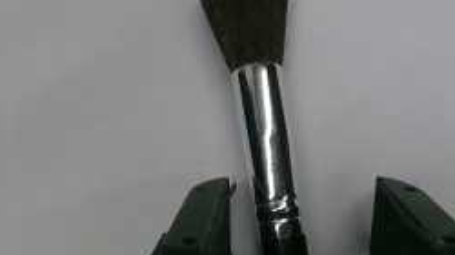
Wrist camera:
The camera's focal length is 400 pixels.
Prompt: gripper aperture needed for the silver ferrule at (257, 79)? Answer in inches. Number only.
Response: 0.5

